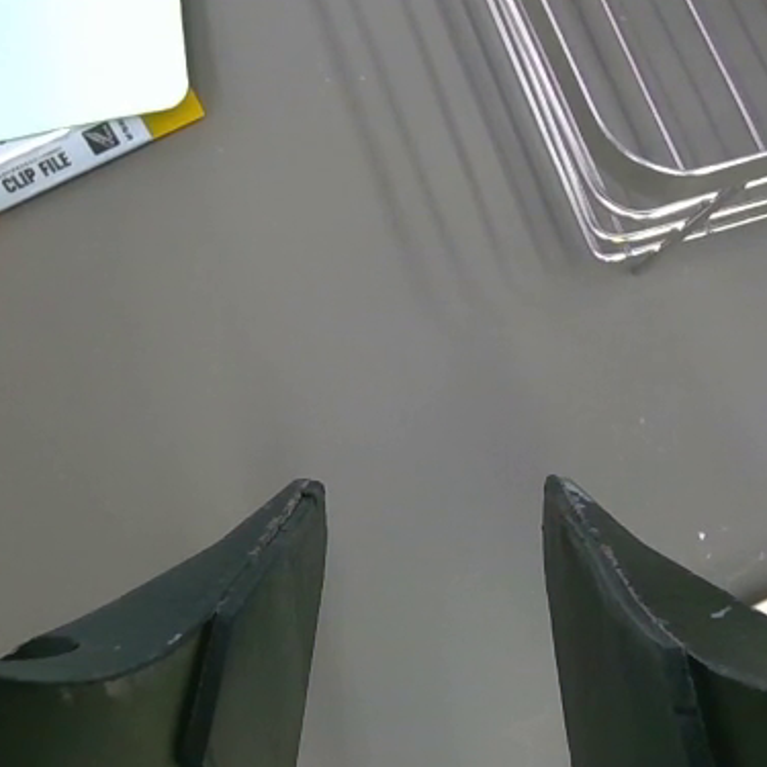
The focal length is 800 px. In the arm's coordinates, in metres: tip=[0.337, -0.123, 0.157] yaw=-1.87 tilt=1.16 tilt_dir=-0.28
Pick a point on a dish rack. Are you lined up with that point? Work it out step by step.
Dish rack: at (731, 66)
Where the gripper would land, going straight down: (453, 564)
Gap right in the image ≈ 0.114 m
Gap up in the image ≈ 0.195 m
Image right, in the arm's axes = (cos(yaw), sin(yaw)) = (cos(-1.87), sin(-1.87)) = (-0.295, -0.956)
Image up, in the arm's axes = (-sin(yaw), cos(yaw)) = (0.956, -0.295)
Move = gap right × image right + gap up × image up = 0.114 × (-0.295, -0.956) + 0.195 × (0.956, -0.295) = (0.153, -0.167) m
New position = tip + move = (0.337, -0.123) + (0.153, -0.167) = (0.490, -0.290) m
Length of the move = √(0.153² + (-0.167)²) = 0.226 m
Lined up (within 0.02 m)? 0.226 ≥ 0.02, so no
